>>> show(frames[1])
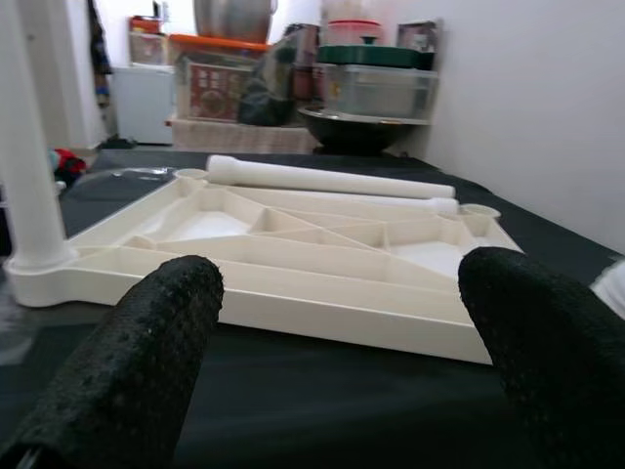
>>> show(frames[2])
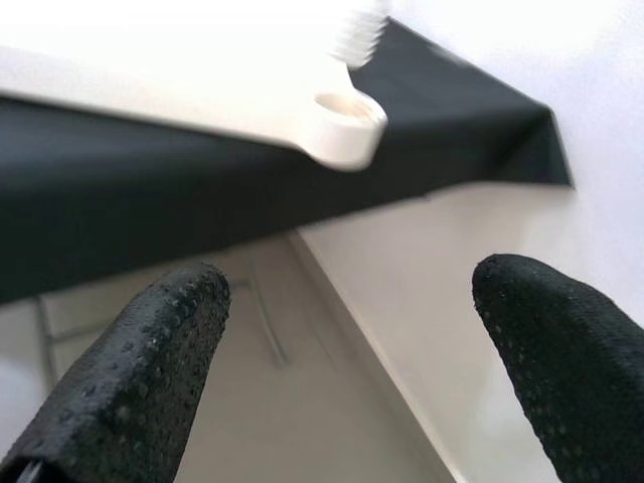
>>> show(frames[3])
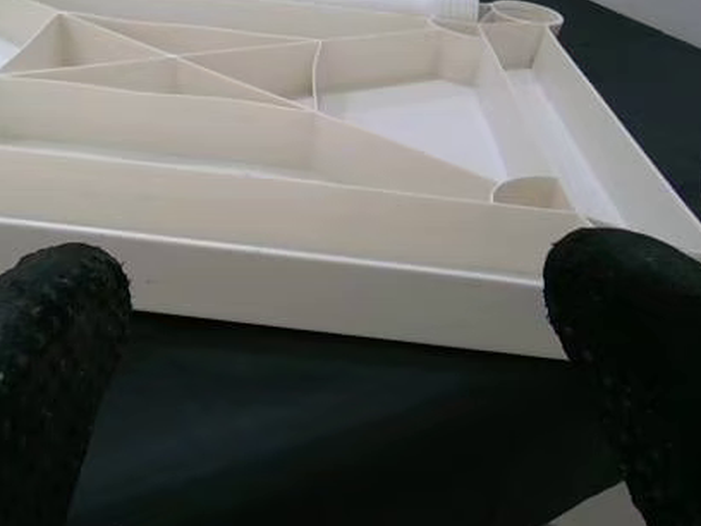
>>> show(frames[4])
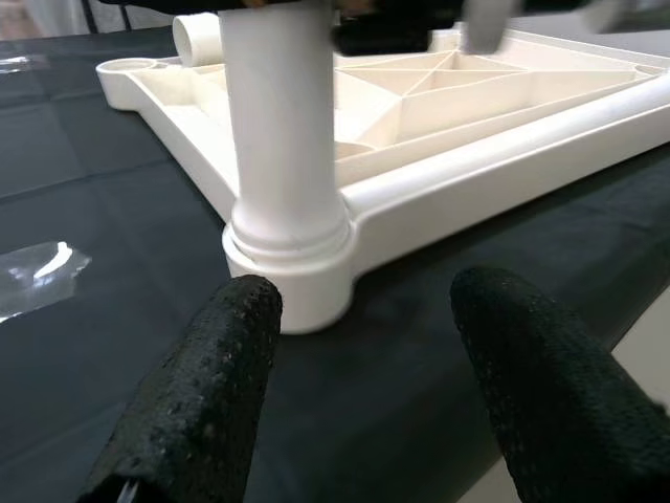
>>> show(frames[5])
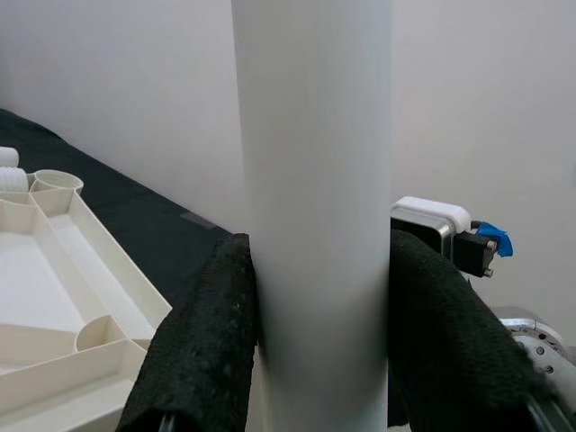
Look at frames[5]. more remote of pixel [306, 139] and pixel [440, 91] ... Pixel [440, 91]
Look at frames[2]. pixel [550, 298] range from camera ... 7.5 centimetres
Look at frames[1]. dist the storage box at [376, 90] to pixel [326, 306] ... 83.9 centimetres
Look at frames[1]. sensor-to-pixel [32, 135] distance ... 30.1 centimetres
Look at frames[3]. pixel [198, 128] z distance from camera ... 32.7 centimetres
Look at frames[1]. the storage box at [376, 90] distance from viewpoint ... 102.0 centimetres
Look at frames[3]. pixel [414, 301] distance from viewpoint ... 23.9 centimetres
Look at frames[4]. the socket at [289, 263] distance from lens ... 15.8 centimetres
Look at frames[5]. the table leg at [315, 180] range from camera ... 6.8 centimetres
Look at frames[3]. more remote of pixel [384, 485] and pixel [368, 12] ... Pixel [368, 12]
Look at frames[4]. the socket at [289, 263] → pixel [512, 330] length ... 9.7 centimetres
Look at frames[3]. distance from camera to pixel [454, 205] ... 26.0 centimetres
